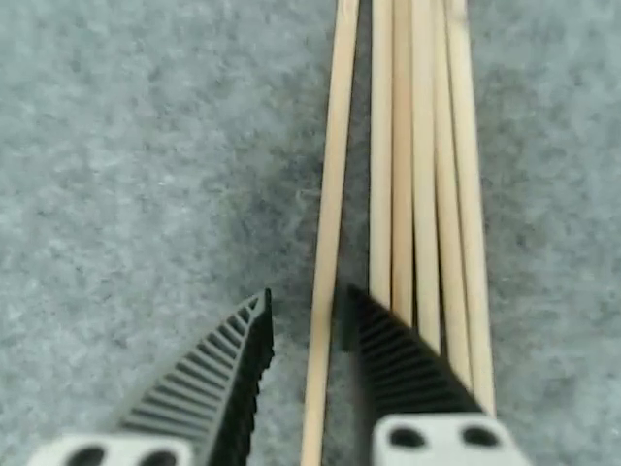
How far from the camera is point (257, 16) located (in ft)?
0.40

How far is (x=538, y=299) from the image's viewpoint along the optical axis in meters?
0.12

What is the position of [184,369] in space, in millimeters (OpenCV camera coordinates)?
(-26, 28, 92)

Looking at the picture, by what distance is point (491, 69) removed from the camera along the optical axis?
121 mm

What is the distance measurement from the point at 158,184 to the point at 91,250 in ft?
0.09

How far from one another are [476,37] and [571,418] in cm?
11.1

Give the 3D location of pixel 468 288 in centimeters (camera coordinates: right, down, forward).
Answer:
(4.3, 1.5, 11.9)

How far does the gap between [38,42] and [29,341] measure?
0.09m

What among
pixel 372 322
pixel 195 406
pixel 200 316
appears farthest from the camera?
pixel 200 316

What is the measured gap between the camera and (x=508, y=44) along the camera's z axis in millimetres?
121

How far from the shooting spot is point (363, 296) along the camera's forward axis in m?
0.12

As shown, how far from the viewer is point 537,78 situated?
0.397ft

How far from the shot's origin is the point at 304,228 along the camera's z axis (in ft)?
0.41

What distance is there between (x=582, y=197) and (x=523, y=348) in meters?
0.04

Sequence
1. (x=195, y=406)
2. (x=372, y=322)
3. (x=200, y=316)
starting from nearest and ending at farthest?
1. (x=195, y=406)
2. (x=372, y=322)
3. (x=200, y=316)

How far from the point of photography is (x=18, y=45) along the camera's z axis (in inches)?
4.94

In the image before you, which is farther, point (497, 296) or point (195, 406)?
point (497, 296)

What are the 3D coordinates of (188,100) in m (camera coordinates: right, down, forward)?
(-0.034, -0.038, 0.124)

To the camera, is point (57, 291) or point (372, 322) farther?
point (57, 291)

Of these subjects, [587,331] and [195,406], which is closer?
[195,406]

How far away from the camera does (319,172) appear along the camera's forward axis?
0.408 ft

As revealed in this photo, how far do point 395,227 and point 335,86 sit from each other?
0.138 feet

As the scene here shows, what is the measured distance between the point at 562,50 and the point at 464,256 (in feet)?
0.20
